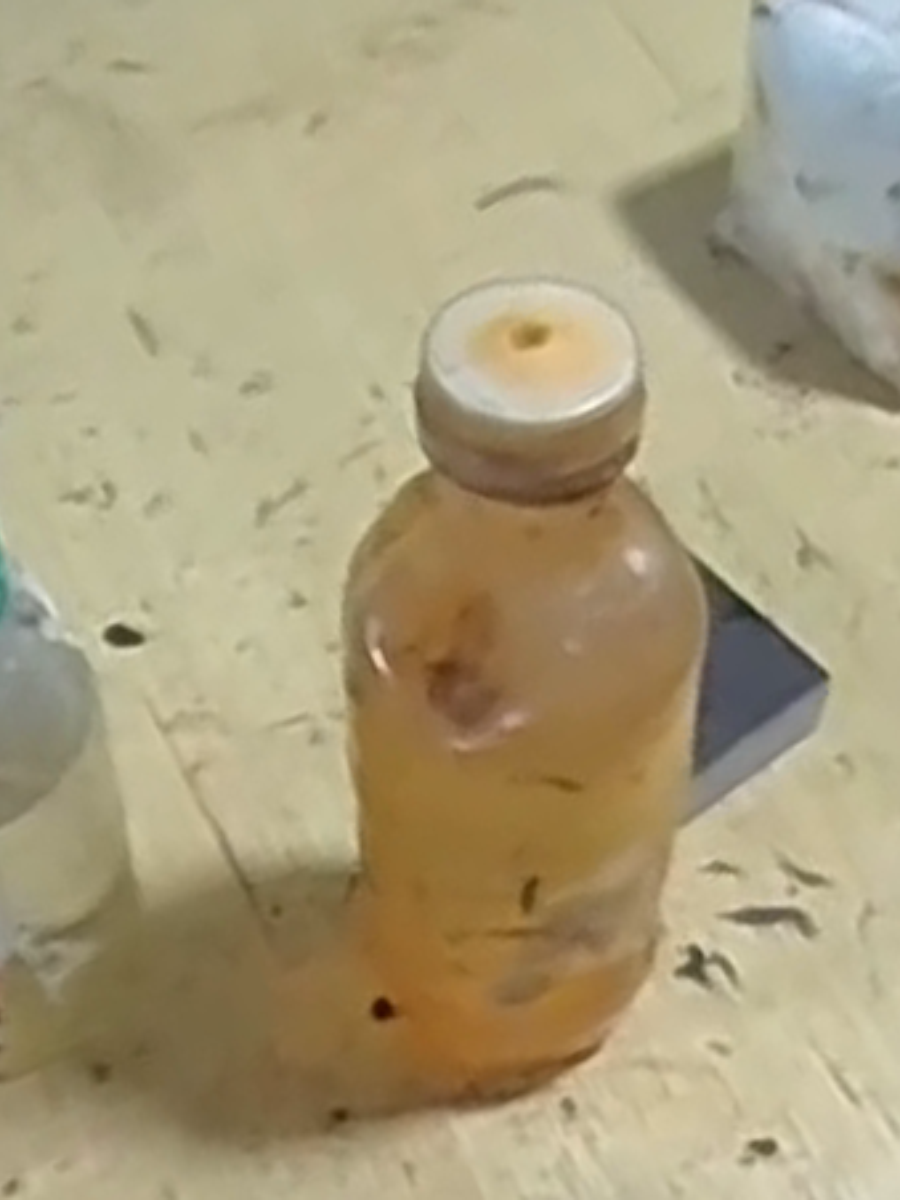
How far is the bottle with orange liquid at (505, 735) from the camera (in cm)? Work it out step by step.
Opposite edges: (526, 277), (526, 1085)
Actual span ≈ 17.1 cm
Span in the image = 1085 − 277 = 808 px
Focal length ≈ 2110 px
Depth = focal length × actual span / span in the image = 2110 × 17.1 / 808 = 44.7 cm
